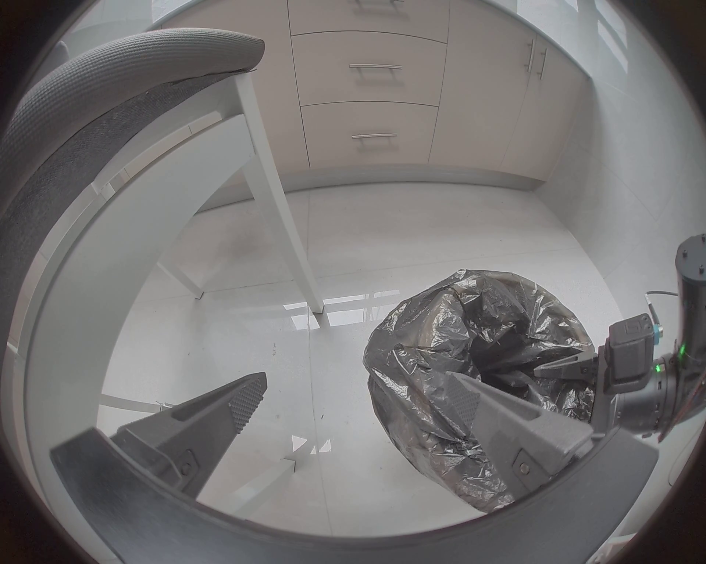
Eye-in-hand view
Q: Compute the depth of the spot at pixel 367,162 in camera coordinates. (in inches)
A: Roughly 24.7 inches.
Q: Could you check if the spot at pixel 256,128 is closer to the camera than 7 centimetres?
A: No.
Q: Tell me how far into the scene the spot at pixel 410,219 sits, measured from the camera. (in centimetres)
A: Roughly 61.5 centimetres.
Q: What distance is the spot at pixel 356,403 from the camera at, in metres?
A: Roughly 0.325 metres.
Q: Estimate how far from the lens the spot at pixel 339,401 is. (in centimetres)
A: Roughly 32.8 centimetres.
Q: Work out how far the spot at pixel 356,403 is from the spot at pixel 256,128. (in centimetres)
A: Roughly 42.5 centimetres.
